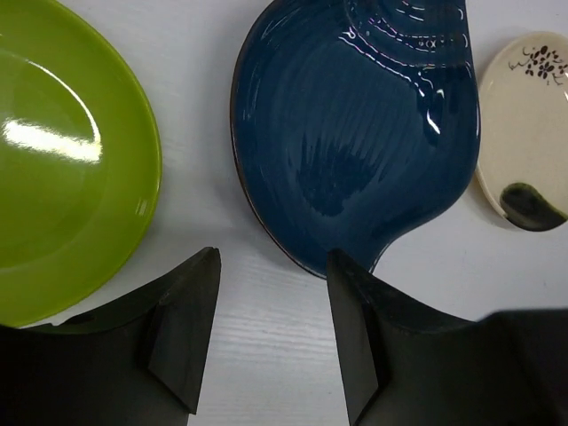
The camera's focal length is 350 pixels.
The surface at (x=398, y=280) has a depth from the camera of 0.244 m.
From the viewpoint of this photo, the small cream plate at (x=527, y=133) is 0.278 m away.
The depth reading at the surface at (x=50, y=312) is 0.155 m.
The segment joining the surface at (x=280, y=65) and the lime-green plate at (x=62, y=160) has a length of 0.116 m.
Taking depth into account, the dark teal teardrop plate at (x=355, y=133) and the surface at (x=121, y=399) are 0.178 m apart.
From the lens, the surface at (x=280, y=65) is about 0.177 m away.
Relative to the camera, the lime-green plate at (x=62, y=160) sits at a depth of 0.163 m.
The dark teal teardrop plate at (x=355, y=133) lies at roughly 0.205 m from the camera.
